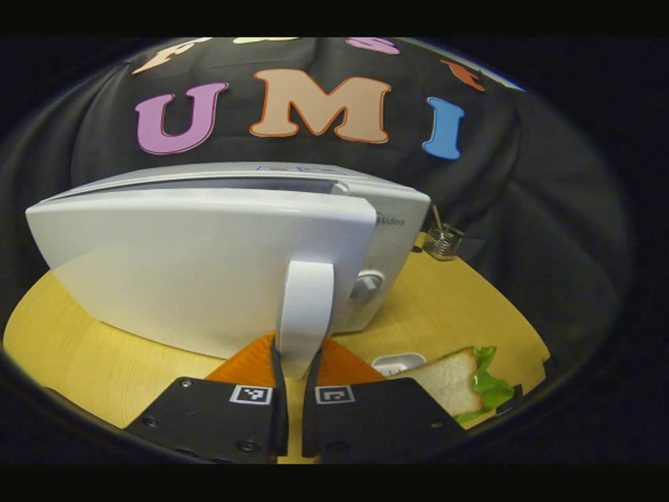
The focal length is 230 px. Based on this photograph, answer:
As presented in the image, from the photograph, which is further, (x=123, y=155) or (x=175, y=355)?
(x=123, y=155)

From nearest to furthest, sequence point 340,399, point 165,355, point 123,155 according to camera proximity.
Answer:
1. point 340,399
2. point 165,355
3. point 123,155

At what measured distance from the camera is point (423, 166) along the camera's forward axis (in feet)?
2.141

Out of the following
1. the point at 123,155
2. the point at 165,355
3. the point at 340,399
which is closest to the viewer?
the point at 340,399

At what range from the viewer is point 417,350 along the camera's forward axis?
273 millimetres

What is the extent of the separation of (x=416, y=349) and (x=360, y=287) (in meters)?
0.153

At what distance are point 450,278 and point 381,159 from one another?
42.7cm

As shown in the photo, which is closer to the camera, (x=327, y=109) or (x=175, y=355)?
(x=175, y=355)

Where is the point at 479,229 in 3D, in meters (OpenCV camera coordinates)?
(0.629, -0.103, 0.808)

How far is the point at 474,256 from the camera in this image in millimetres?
854

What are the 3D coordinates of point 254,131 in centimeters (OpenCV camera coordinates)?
(-20.2, -37.3, 49.5)

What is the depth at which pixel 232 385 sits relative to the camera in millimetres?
63

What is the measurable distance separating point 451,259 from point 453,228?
0.104 meters

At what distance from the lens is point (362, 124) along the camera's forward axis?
54.5 cm

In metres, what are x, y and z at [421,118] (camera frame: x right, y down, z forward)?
(0.292, -0.454, 0.534)

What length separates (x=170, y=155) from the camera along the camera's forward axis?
45.5 cm

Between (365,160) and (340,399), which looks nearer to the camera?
(340,399)

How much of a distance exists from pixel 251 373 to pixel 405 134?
721 millimetres

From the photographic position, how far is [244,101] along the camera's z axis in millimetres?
441

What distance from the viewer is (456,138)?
0.582m

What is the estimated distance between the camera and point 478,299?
420mm

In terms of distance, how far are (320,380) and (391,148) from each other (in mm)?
686

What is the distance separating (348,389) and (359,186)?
0.162m
